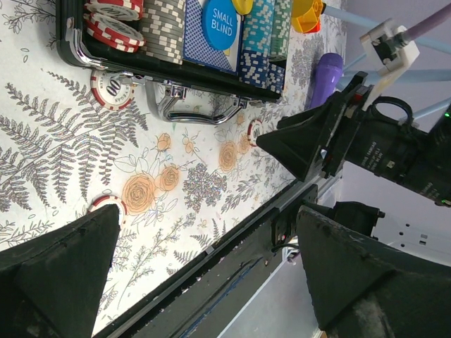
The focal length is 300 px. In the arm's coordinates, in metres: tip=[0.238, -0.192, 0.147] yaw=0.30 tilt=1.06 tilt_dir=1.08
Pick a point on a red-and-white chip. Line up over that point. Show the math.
Red-and-white chip: pixel (111, 26)
Where the gripper would land: (66, 173)
Error right in the picture ≈ 0.021 m
Error up in the picture ≈ 0.104 m
Picture right, in the arm's axes = (cos(yaw), sin(yaw)) = (cos(0.30), sin(0.30)) = (0.955, 0.296)
Picture up, in the arm's axes = (-sin(yaw), cos(yaw)) = (-0.296, 0.955)
Move = error right × picture right + error up × picture up = 0.021 × (0.955, 0.296) + 0.104 × (-0.296, 0.955) = (-0.011, 0.106) m
Target = tip + move = (0.238, -0.192) + (-0.011, 0.106) = (0.227, -0.086) m
Distance to move = √((-0.011)² + 0.106²) = 0.107 m
Lined up before the move (within 0.02 m)? 0.107 ≥ 0.02, so no
